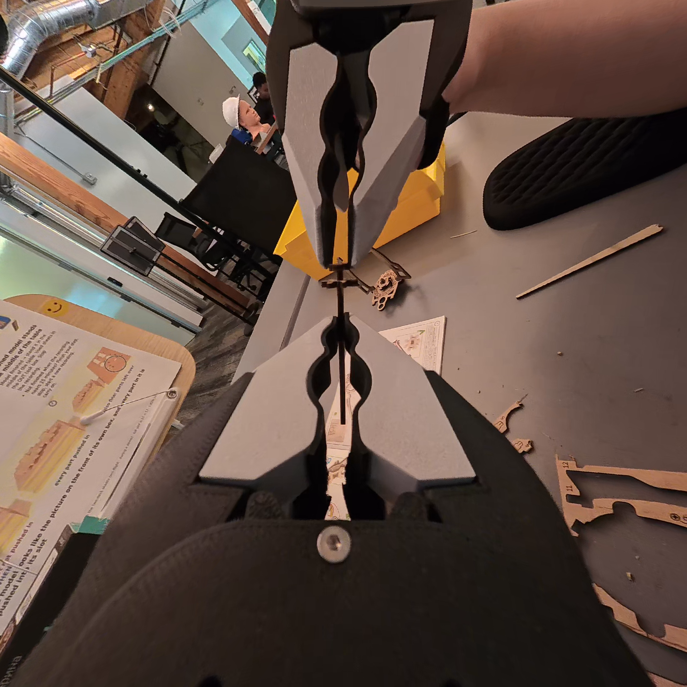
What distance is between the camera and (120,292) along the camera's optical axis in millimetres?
3588

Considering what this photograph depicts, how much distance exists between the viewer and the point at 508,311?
0.271 metres

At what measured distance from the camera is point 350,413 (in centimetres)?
33.9

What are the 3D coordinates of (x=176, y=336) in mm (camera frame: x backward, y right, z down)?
(-4096, -2367, -94)

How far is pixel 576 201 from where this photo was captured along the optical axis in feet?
0.901

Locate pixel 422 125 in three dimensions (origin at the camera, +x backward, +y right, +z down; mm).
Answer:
(-118, 32, -89)

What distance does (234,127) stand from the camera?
9.887 ft

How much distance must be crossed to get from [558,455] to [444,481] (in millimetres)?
183

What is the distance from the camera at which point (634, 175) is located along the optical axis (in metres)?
0.247

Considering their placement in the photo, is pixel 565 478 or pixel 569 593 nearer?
pixel 569 593

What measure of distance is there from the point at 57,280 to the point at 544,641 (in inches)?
185.76

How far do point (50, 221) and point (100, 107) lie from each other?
86.57 inches

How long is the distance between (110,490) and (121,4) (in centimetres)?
555.3

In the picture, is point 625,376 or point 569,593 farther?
point 625,376

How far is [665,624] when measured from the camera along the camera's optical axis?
0.434ft

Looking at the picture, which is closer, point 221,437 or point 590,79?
point 221,437

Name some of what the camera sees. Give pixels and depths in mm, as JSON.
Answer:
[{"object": "instruction booklet", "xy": [420, 345], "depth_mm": 321}, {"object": "thin dark wooden axle", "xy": [341, 371], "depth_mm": 151}, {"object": "grey table", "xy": [520, 334], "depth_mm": 252}, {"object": "yellow bin", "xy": [409, 208], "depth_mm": 417}, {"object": "long stick", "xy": [606, 253], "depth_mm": 235}]

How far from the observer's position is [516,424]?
21.9 centimetres
